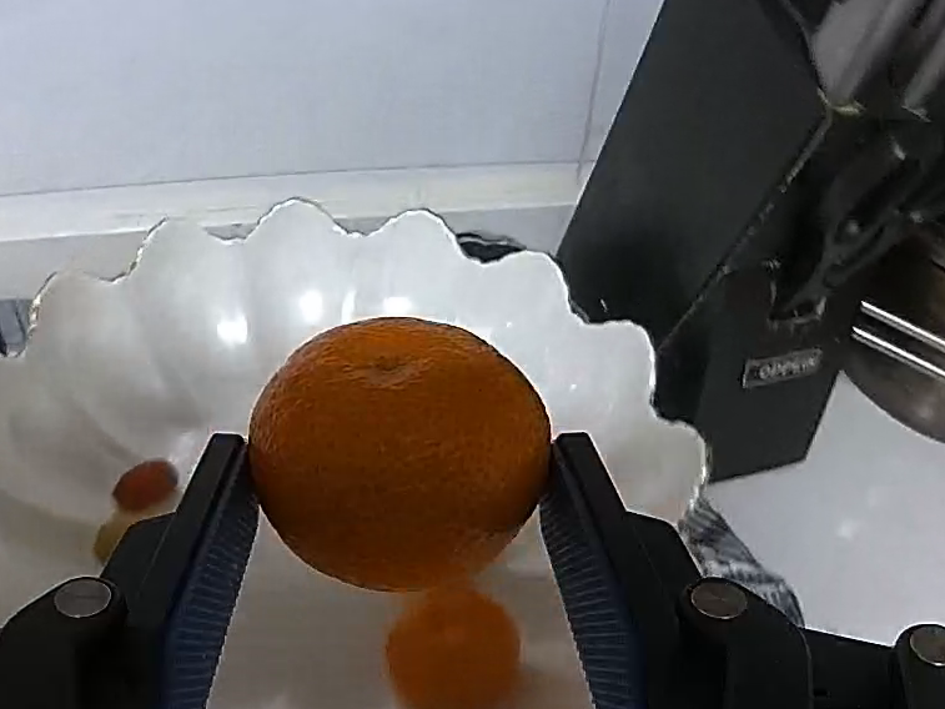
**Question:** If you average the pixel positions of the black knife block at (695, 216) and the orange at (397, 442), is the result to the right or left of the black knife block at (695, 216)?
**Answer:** Left.

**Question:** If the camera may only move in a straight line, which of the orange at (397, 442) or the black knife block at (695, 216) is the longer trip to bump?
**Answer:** The black knife block.

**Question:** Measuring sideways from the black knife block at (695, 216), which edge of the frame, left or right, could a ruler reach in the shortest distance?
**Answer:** Right.

